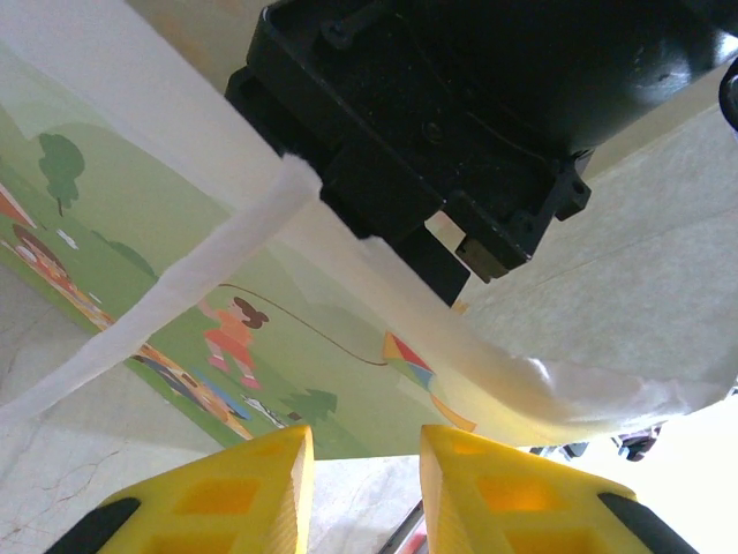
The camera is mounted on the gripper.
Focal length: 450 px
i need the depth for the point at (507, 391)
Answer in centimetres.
7.6 cm
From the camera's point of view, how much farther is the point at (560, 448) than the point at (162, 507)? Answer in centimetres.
34.0 cm
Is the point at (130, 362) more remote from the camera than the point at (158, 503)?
yes
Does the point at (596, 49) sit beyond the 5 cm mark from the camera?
yes
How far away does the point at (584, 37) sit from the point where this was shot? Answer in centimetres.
6.9 cm
